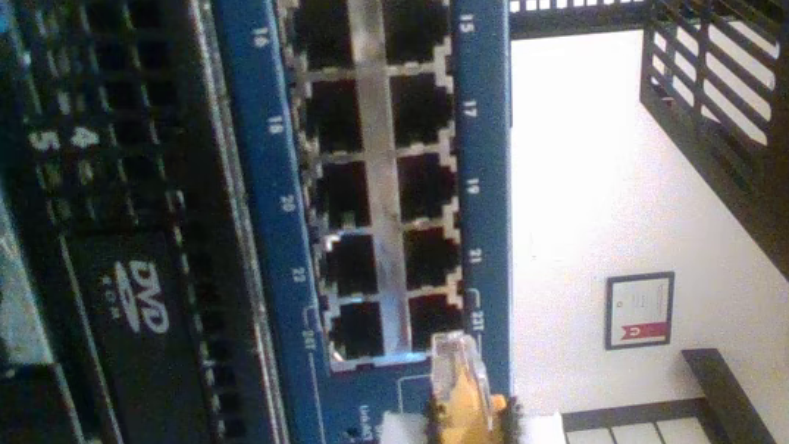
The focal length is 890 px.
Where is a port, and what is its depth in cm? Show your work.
Pixel: (422, 105)
Endpoints: (418, 76), (426, 143)
Span in pixels = sqrt((426 - 418)^2 + (143 - 76)^2) = 67 px
Actual span ≈ 1.2 cm
Depth = focal length * actual span / span in pixels = 890 * 1.2 / 67 = 15.9 cm
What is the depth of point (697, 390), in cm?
621.7
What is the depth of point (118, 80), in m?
0.127
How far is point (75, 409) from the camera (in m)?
0.152
